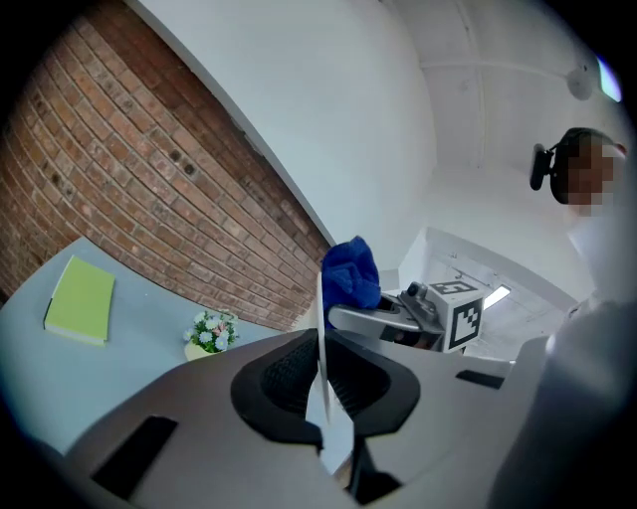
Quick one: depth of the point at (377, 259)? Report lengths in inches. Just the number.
40.9
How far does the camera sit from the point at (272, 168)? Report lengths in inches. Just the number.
21.5
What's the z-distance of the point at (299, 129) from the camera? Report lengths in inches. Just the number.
16.6
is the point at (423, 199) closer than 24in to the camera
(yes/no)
no
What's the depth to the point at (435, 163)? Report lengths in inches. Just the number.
51.5
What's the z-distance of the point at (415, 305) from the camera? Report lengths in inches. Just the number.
6.4
